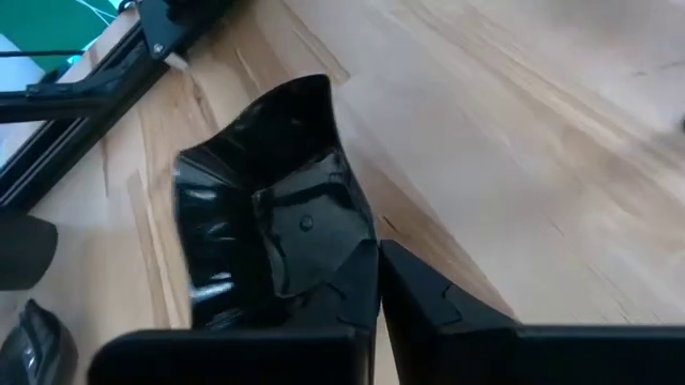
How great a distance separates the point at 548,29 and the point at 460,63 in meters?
0.042

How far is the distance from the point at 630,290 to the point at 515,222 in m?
0.044

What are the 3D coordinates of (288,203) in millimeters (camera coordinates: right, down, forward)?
(-25, 4, 146)

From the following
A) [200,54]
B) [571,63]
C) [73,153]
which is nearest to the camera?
[571,63]

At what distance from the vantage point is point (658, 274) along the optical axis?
0.393ft

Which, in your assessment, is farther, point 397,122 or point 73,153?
point 73,153

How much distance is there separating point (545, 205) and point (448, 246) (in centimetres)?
4.3

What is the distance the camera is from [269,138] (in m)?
0.141

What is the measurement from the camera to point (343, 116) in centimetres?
20.9

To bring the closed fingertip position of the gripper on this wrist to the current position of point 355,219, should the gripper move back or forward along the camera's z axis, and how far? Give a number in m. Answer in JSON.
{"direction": "forward", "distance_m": 0.025}

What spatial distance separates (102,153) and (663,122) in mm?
414

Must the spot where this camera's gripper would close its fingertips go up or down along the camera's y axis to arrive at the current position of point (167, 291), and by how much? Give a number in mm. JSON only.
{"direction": "down", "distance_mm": 47}

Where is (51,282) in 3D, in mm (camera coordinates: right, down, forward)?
(-261, 79, 302)

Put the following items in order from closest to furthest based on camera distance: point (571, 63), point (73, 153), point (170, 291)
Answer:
point (571, 63), point (170, 291), point (73, 153)

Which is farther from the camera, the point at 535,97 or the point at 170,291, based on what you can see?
the point at 170,291

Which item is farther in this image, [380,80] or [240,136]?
[380,80]

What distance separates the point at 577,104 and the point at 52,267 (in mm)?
413

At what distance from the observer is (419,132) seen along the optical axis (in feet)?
0.596

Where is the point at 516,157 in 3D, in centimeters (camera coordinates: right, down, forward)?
(7.5, -1.6, 15.5)

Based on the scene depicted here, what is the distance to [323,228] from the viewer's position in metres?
0.139

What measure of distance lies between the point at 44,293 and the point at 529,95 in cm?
40.2

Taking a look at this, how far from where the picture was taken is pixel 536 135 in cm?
15.4

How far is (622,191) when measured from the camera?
0.132 metres

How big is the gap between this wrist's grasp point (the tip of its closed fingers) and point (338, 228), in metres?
0.032

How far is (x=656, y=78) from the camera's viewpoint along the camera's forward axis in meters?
0.139

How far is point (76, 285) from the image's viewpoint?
0.932 feet

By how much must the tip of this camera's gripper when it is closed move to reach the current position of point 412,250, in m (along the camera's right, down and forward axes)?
(0.019, 0.008, 0.054)
